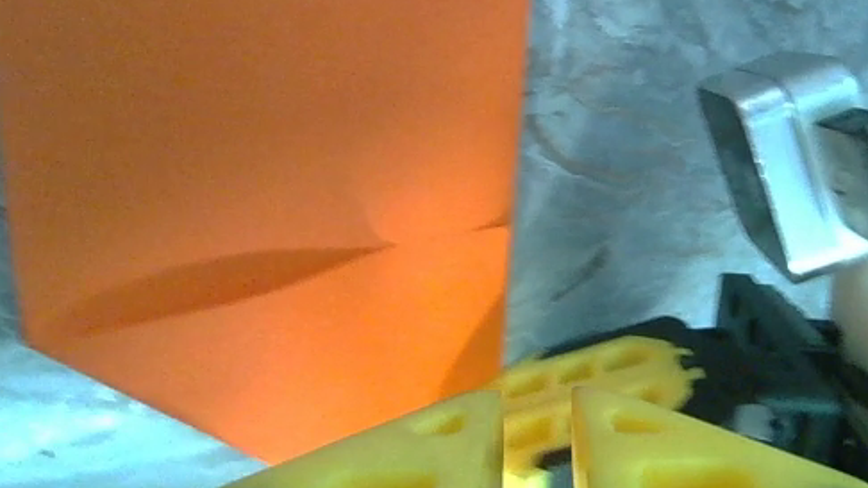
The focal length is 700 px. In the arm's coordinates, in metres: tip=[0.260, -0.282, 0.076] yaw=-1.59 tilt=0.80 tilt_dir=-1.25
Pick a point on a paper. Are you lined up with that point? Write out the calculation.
Paper: at (267, 54)
Going straight down, the gripper lands at: (311, 295)
Error right in the image: about -0.006 m
Error up in the image: about 0.047 m
Image right, in the arm's axes = (cos(yaw), sin(yaw)) = (cos(-1.59), sin(-1.59)) = (-0.019, -1.000)
Image up, in the arm's axes = (-sin(yaw), cos(yaw)) = (1.000, -0.019)
Move = error right * image right + error up * image up = -0.006 * (-0.019, -1.000) + 0.047 * (1.000, -0.019) = (0.047, 0.005) m
Goal = tip + move = (0.260, -0.282) + (0.047, 0.005) = (0.307, -0.277) m
Distance to move = sqrt(0.047^2 + 0.005^2) = 0.047 m
Lined up (within 0.02 m)? 0.047 >= 0.02, so no
